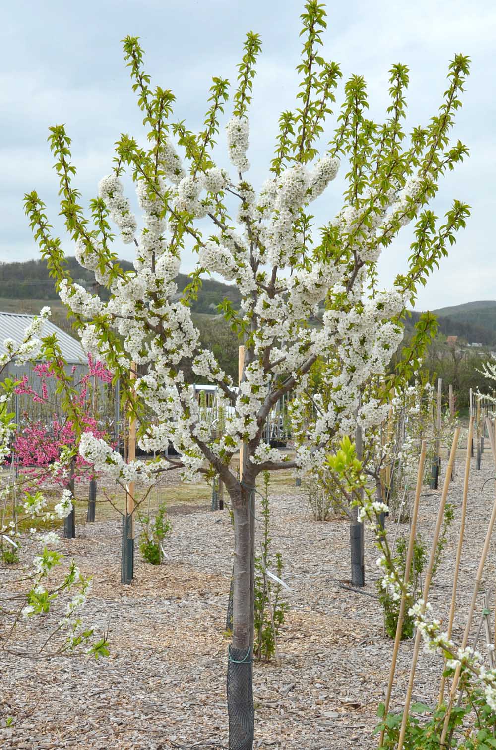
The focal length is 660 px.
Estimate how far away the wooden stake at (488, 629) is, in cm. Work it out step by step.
Edge pixels: (485, 593), (493, 667)
Real size ≈ 31.8 cm
Size in pixels = √((493 - 485)² + (667 - 593)²) = 74 px
Depth = focal length · real size / size in pixels = 660 · 31.8 / 74 = 283.6 cm
